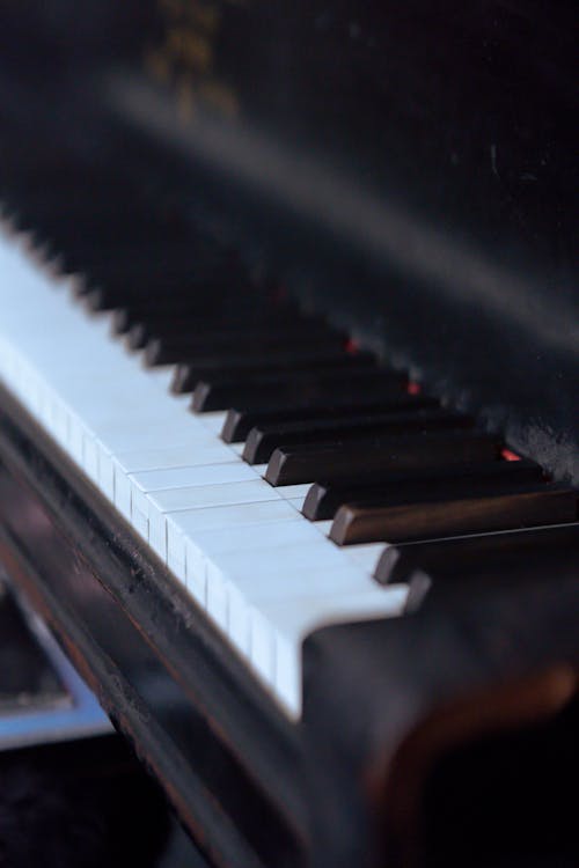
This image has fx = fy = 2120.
Q1. Where along the depth axis is the black piano key at pixel column 416, row 483, counting from the camera? I need it in cm. A rough figure will do.
A1. 72 cm

